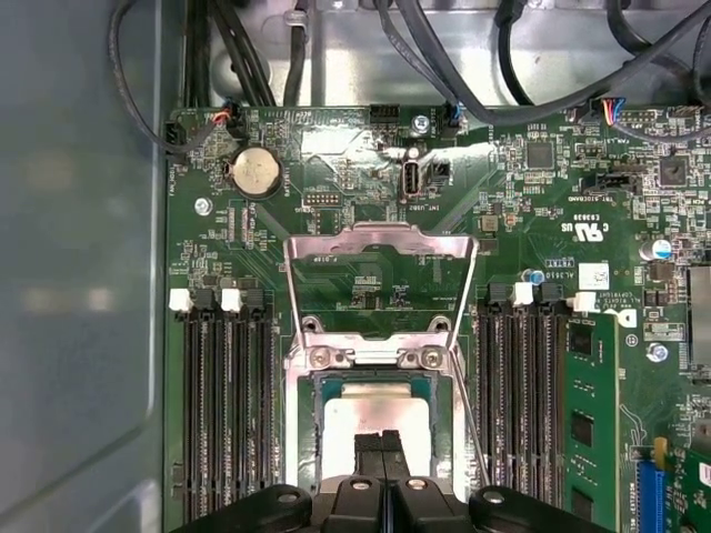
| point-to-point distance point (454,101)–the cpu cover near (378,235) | 2.6 inches |
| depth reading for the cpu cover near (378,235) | 5.3 inches |
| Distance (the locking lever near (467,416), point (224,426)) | 4.0 inches |
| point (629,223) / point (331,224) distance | 5.1 inches |
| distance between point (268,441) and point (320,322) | 2.1 inches |
